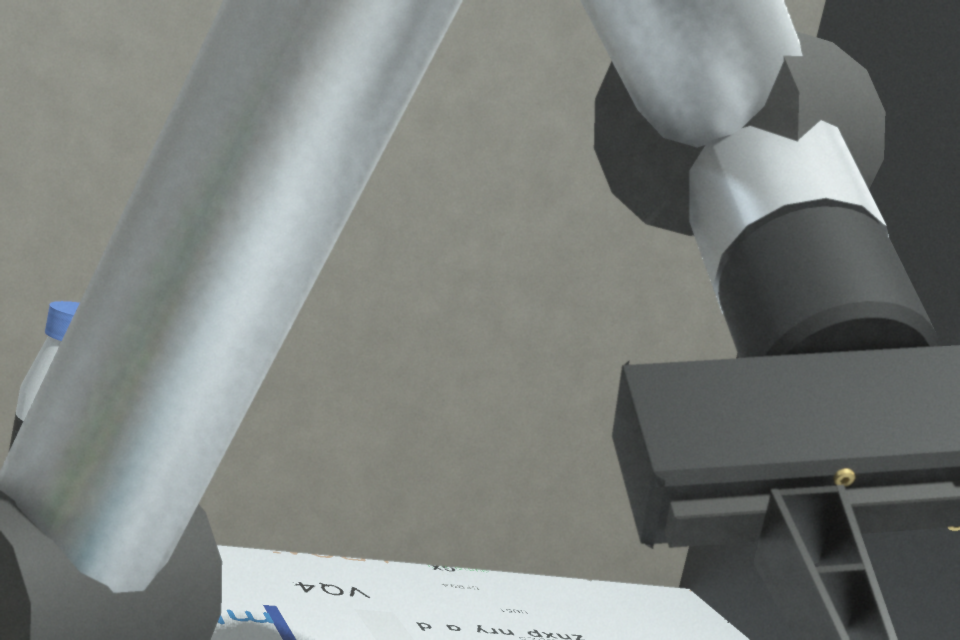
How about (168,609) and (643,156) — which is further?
(643,156)

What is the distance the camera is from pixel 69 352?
1.476 feet

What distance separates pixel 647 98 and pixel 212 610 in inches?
7.80

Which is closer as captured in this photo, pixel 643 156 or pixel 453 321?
pixel 643 156

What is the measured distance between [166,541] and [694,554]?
1.907ft

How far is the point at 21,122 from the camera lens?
9.698 ft

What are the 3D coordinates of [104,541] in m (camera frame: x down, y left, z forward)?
(0.059, 0.101, 0.456)

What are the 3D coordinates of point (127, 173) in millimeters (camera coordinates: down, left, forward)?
(-262, 630, 3042)

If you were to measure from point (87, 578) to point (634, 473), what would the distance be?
5.94 inches

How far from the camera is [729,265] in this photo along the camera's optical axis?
0.481 metres

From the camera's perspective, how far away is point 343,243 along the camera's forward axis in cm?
321.6

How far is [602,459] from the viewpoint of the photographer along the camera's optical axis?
138.84 inches

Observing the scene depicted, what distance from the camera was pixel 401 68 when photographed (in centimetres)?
41.8

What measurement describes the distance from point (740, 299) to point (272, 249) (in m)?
0.132

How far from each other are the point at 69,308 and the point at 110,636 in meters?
0.331

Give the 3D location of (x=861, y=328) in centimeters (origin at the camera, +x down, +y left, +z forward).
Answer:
(0.2, -10.0, 44.7)

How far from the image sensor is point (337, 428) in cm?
330.1

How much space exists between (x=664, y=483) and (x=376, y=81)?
0.120 m

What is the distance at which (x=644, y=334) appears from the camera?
137.47 inches

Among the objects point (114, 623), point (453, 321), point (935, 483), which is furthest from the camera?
point (453, 321)

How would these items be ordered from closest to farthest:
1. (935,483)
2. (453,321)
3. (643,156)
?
(935,483)
(643,156)
(453,321)

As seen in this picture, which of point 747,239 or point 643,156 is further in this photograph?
point 643,156

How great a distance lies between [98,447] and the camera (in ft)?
1.461
